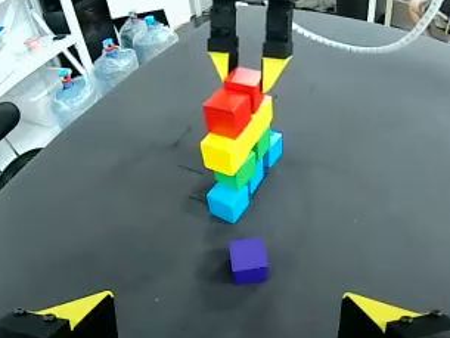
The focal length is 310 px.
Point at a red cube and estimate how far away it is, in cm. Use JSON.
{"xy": [227, 111], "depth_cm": 24.7}
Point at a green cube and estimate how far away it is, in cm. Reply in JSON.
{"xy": [236, 180], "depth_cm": 28.9}
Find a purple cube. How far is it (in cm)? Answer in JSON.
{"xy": [247, 251], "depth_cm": 26.0}
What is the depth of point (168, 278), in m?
0.28
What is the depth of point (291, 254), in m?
0.28
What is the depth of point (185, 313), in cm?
25.6
